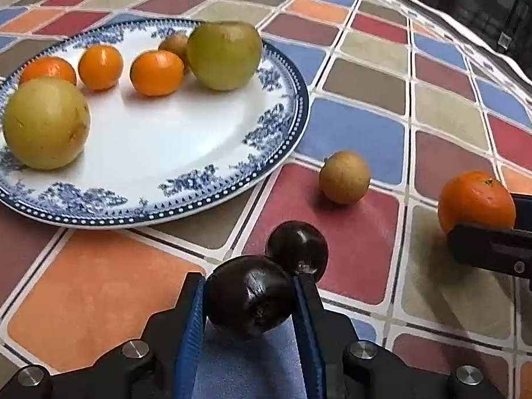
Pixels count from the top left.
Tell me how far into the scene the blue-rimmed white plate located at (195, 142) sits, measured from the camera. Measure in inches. Roughly 7.6 in from the viewpoint.
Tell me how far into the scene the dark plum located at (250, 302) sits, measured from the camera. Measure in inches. Roughly 4.1 in from the viewpoint.
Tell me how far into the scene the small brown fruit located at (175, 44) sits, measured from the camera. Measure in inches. Roughly 9.0 in from the viewpoint.
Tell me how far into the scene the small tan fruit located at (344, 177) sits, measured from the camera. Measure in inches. Roughly 6.4 in from the viewpoint.
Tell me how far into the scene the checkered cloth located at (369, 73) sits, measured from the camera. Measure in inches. Roughly 10.8 in from the viewpoint.
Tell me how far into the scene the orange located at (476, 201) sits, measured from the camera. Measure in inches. Roughly 5.3 in from the viewpoint.
